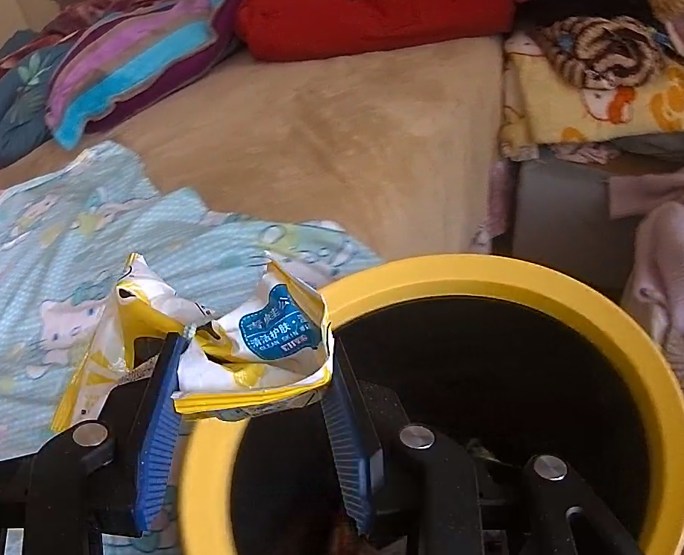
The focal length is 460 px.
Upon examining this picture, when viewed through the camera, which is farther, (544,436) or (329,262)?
(329,262)

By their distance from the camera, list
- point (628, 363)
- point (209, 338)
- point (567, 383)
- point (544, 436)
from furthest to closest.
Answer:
point (544, 436) > point (567, 383) > point (628, 363) > point (209, 338)

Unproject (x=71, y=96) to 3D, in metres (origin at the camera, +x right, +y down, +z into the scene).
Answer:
(-0.461, -0.313, 0.646)

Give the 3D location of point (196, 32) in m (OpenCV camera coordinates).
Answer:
(-0.266, -0.473, 0.758)

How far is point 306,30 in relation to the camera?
70.5 centimetres

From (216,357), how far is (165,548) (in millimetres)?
202

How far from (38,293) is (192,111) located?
425 millimetres

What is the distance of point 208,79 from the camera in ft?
2.596

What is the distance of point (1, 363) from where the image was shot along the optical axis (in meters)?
0.326

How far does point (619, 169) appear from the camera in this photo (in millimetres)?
670

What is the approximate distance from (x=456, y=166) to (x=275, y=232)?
31.0 cm

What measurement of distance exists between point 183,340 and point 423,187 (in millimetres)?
431

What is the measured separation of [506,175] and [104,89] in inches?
28.98

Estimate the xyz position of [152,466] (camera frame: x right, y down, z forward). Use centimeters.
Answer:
(-3.3, 3.6, 7.4)

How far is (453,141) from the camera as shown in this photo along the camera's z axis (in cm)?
57.0

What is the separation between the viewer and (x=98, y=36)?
27.87 inches

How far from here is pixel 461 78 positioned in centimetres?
63.4

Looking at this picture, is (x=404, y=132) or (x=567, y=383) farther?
(x=404, y=132)

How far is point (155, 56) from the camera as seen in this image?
2.334ft

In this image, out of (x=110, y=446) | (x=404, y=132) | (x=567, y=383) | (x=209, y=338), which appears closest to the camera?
(x=110, y=446)

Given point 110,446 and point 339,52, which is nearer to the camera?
point 110,446

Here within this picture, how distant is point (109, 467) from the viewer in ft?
0.221

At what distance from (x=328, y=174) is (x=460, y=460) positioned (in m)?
0.410
